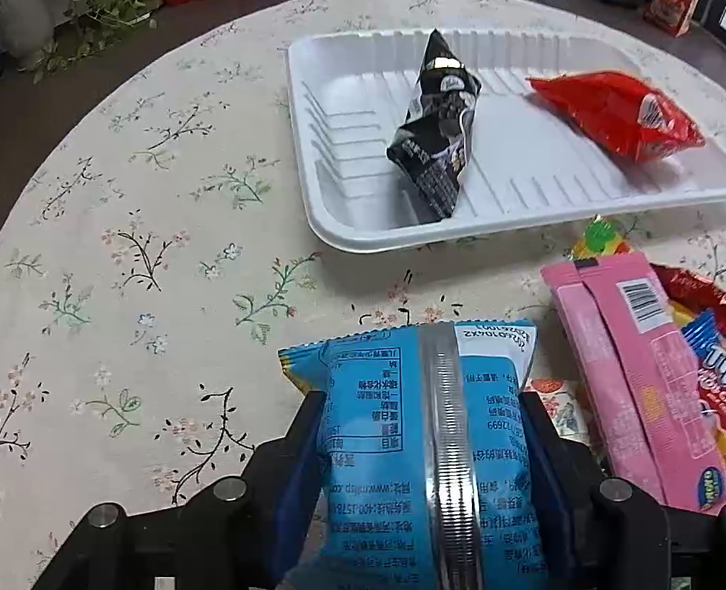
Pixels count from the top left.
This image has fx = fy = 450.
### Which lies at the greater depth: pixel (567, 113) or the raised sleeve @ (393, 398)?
Not found

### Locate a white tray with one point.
(508, 222)

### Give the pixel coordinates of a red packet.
(616, 114)

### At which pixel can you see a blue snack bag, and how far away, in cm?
(486, 478), 8.5 centimeters

